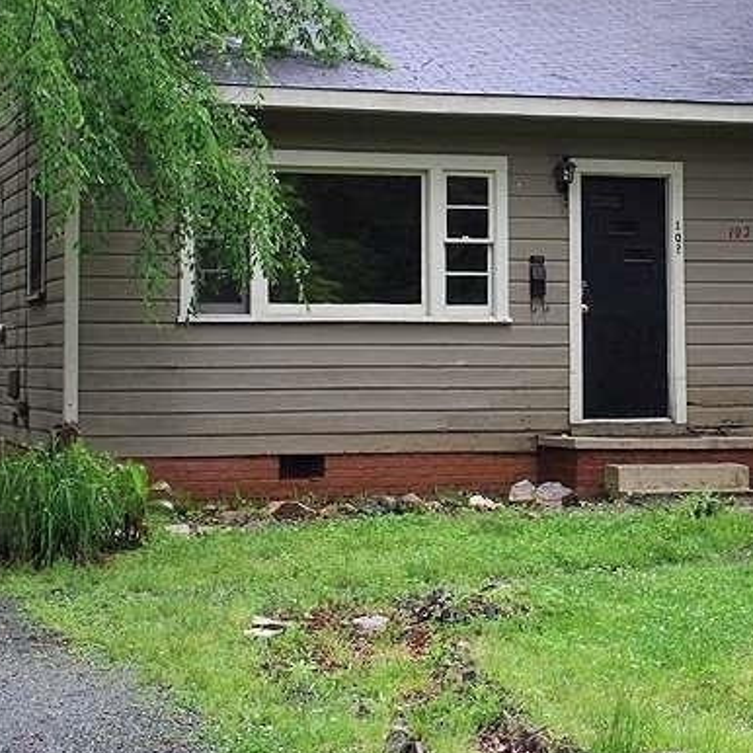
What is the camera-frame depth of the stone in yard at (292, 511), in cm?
1077.3
